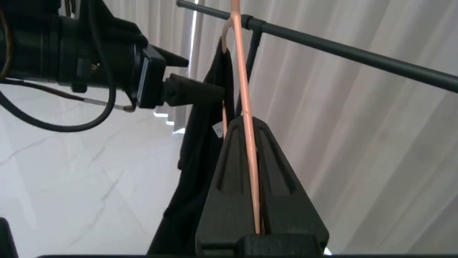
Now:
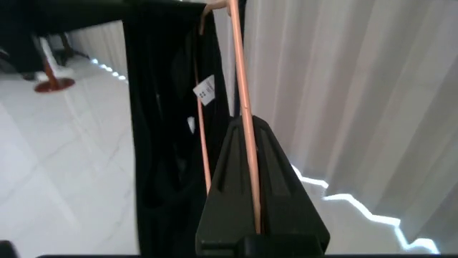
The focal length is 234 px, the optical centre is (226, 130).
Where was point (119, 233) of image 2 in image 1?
[89, 236]
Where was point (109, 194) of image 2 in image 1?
[85, 194]
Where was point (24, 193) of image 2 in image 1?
out of view
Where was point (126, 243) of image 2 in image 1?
[94, 247]
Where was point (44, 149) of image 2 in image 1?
[26, 138]
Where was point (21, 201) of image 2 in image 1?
out of view
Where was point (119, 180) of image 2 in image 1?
[99, 182]
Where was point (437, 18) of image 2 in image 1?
[412, 85]
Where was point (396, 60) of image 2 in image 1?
[377, 114]
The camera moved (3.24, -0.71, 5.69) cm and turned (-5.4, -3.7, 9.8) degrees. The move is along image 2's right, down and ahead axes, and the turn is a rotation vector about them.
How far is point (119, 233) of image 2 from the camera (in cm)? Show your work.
Match in image 1: (89, 236)
Lens distortion: small
With the camera's turn undone = (89, 236) rotated by (5.4, 3.7, -9.8) degrees = (130, 226)
Shift in x = 130 - 119 = 11 px
Pixels from centre = 130 - 226 = -96 px
Depth = (focal length * move right - pixels from centre * move ahead) / shift = (234 * 3.24 - (-96) * 5.69) / 11 = (758.16 - (-546.24)) / 11 = 1304.4 / 11 = 118.6 cm
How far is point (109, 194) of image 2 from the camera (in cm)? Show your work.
Match in image 1: (85, 194)
Lens distortion: small
With the camera's turn undone = (85, 194) rotated by (5.4, 3.7, -9.8) degrees = (118, 189)
Shift in x = 118 - 109 = 9 px, too small to triangulate
Depth: about 138.1 cm
